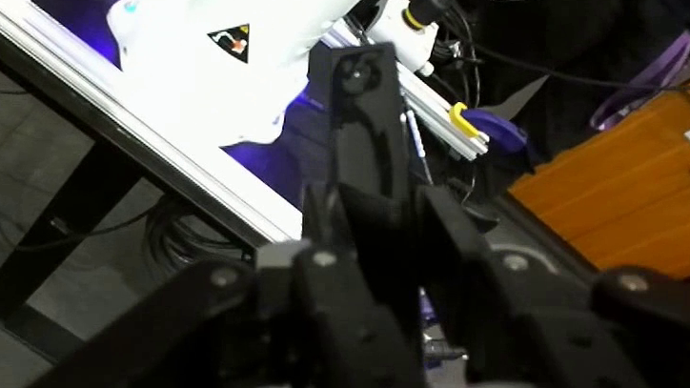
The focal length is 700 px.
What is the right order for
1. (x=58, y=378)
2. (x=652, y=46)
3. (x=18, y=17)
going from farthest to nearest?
(x=652, y=46), (x=18, y=17), (x=58, y=378)

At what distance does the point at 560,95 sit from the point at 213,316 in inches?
64.82

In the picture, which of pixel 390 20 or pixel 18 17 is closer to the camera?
pixel 18 17

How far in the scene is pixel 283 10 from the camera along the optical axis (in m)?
0.48

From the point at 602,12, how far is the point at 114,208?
1.17 meters

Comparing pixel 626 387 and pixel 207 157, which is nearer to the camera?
pixel 626 387

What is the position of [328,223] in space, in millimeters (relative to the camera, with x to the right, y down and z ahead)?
(-4, 6, 148)

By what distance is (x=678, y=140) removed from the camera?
78.95 inches

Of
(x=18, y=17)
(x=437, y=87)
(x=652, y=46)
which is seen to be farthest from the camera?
(x=652, y=46)

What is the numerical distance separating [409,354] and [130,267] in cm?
140.8

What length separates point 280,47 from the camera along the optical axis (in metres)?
0.51

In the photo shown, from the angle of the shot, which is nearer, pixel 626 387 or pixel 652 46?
pixel 626 387

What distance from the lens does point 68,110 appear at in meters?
0.54

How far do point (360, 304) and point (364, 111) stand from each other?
0.07 meters

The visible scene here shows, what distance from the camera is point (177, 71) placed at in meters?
0.54

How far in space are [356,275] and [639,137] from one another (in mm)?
2073

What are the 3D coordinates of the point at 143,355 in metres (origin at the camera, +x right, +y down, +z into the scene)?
(-0.029, 0.023, 0.098)

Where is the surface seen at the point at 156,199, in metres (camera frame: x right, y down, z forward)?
(-0.218, 0.007, 0.791)

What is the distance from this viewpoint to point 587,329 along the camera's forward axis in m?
0.11

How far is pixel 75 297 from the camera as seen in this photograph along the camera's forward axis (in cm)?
132.2

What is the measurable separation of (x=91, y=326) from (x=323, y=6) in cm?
104.0

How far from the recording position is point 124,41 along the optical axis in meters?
0.56

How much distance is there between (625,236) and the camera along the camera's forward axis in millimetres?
2295
